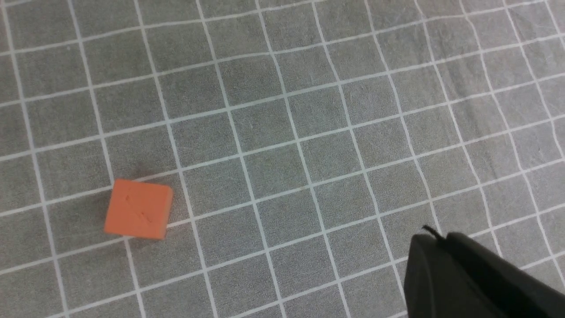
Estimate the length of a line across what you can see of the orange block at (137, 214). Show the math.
Real size ~ 3.7 cm
Edge pixels: (134, 237), (143, 182)
Size in pixels = sqrt((143 - 134)**2 + (237 - 182)**2) = 56 px
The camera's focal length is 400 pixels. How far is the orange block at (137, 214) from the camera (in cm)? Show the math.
Distance = focal length * real size / size in pixels = 400 * 3.7 / 56 = 26.4 cm
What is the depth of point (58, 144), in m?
0.29
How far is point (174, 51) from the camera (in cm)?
32.2
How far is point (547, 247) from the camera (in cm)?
36.3
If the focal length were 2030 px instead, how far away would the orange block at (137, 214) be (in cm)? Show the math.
Distance = focal length * real size / size in pixels = 2030 * 3.7 / 56 = 134.1 cm
